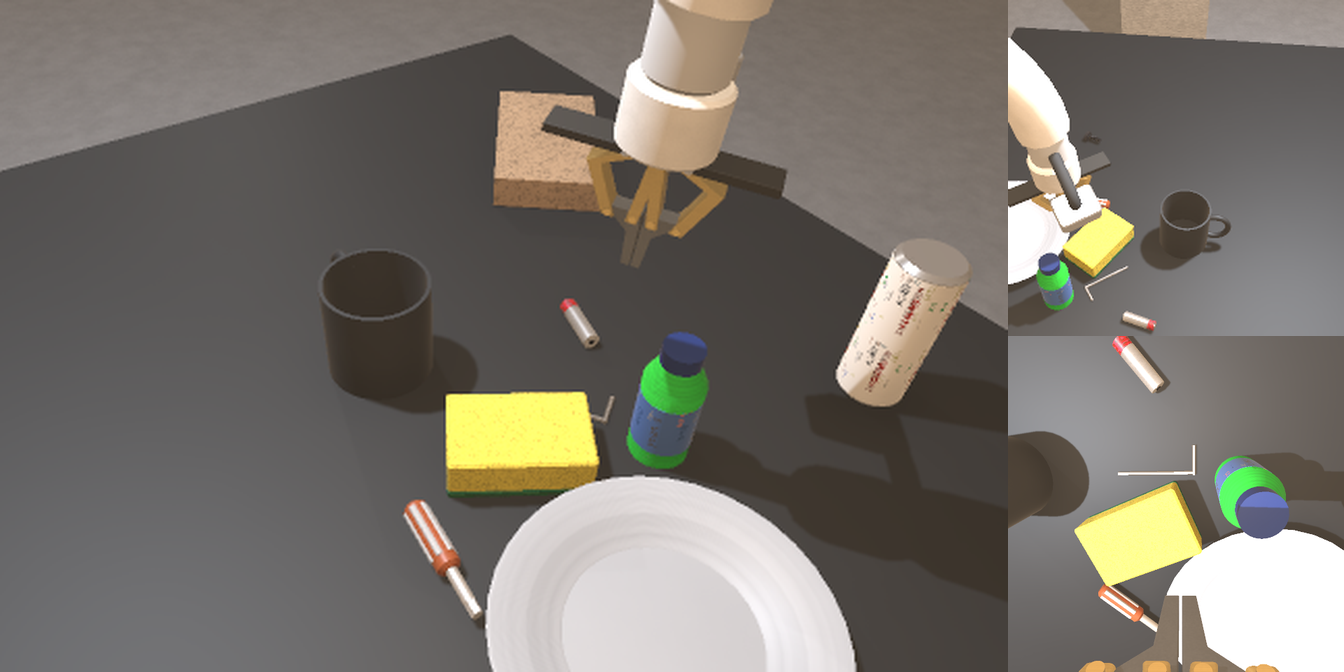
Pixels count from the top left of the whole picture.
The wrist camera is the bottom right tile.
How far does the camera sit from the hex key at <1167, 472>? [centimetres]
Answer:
Somewhere near 25.5 centimetres.
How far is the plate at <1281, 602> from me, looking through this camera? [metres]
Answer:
It's roughly 0.287 metres from the lens.
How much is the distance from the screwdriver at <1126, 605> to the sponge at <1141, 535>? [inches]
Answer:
Estimated: 4.0 inches.
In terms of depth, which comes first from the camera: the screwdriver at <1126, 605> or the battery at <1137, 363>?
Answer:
The battery is the nearer one.
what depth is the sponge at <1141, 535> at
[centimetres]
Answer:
Approximately 24.1 centimetres.
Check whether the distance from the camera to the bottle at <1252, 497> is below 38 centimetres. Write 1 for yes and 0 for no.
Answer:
1
